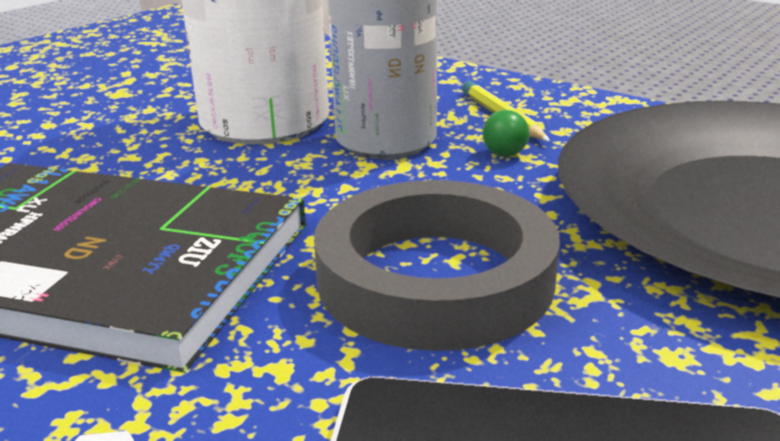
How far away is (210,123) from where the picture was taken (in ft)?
1.641

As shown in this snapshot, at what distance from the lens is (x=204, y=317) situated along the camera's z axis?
12.37 inches

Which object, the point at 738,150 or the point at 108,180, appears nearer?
the point at 108,180

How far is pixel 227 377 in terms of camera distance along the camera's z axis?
0.979ft

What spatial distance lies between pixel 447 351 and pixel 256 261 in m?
0.100

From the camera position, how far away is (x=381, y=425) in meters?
0.262

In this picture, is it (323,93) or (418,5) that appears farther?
(323,93)

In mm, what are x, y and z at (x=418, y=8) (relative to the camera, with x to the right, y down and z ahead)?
(16, -117, 434)

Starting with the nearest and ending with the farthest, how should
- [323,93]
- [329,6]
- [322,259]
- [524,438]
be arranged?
[524,438]
[322,259]
[329,6]
[323,93]

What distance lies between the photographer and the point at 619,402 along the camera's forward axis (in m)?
0.269

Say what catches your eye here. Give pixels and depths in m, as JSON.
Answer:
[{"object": "pencil", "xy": [498, 105], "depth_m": 0.531}]

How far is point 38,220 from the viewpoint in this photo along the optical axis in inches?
14.94

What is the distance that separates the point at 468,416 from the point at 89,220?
0.708ft

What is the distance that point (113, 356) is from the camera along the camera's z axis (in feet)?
1.015

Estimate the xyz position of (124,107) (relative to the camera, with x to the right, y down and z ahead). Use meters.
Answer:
(-0.191, -0.081, 0.567)

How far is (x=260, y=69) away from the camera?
0.472m

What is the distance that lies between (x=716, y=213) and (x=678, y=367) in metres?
0.129

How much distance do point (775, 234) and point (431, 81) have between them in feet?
0.666
